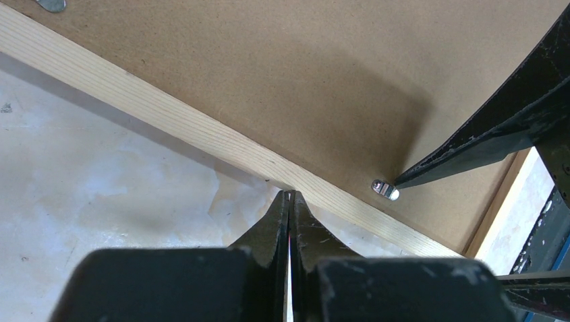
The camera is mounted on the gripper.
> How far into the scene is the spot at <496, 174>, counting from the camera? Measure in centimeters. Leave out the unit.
22.7
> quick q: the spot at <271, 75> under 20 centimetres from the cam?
Yes.
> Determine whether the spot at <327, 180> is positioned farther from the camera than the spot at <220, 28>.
Yes.
